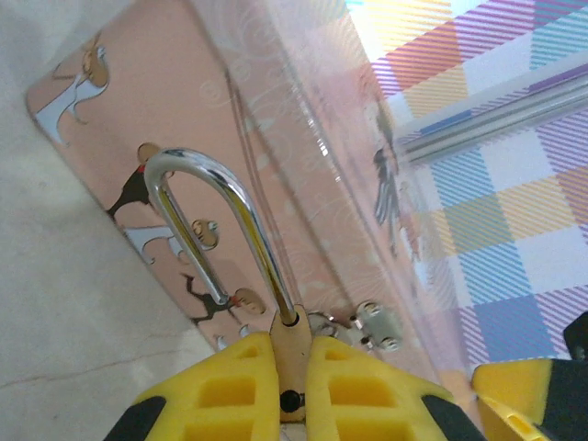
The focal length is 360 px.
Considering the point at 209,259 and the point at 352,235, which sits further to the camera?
the point at 209,259

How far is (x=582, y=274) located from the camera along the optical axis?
0.525 meters

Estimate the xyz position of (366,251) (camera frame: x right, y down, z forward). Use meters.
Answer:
(0.023, 0.009, 0.106)

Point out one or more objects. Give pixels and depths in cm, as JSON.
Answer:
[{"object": "padlock", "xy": [292, 344], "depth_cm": 8.5}, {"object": "pink tin", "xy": [303, 175], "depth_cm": 9.9}, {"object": "small silvery fitting", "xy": [377, 323], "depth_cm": 11.8}]

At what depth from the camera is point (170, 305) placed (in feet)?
0.470

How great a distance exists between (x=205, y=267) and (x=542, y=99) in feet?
2.256

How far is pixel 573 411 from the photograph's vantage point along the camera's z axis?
0.168m

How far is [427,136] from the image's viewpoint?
66.3cm

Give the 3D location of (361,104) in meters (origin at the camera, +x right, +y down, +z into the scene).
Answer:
(0.033, -0.053, 0.164)

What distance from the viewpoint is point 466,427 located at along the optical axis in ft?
0.179

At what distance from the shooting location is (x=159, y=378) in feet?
0.423

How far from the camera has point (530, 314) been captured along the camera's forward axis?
21.40 inches

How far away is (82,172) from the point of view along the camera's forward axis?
121 mm

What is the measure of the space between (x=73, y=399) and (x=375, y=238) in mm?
100

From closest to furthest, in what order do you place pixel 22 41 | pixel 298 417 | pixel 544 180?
1. pixel 298 417
2. pixel 22 41
3. pixel 544 180

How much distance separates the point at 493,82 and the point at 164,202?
623 millimetres

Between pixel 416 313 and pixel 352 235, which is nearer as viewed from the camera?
pixel 352 235

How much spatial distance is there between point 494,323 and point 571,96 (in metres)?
0.381
